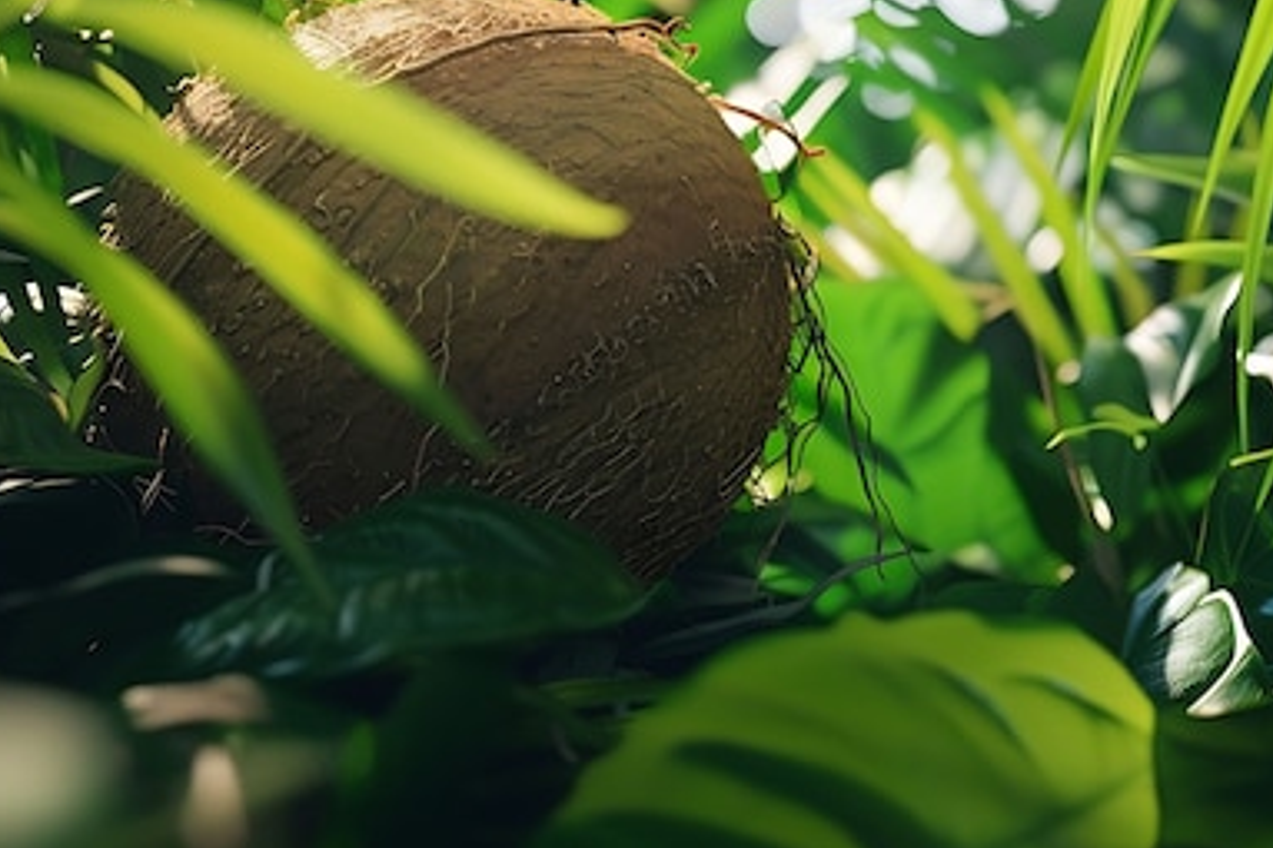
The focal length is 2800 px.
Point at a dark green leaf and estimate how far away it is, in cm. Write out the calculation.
Pixel: (417, 590)
Opposite edges: (177, 636), (613, 557)
Span in pixels = sqrt((613 - 177)^2 + (636 - 557)^2) = 443 px
Physical span ≈ 7.0 cm
Distance = focal length * physical span / span in pixels = 2800 * 7.0 / 443 = 44.2 cm
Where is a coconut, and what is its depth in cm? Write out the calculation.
Pixel: (500, 300)
Opposite edges: (114, 187), (786, 347)
Span in pixels = sqrt((786 - 114)^2 + (347 - 187)^2) = 691 px
Physical span ≈ 13.3 cm
Distance = focal length * physical span / span in pixels = 2800 * 13.3 / 691 = 53.9 cm
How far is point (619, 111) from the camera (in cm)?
55.2
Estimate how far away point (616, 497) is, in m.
0.54
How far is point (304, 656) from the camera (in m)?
0.43
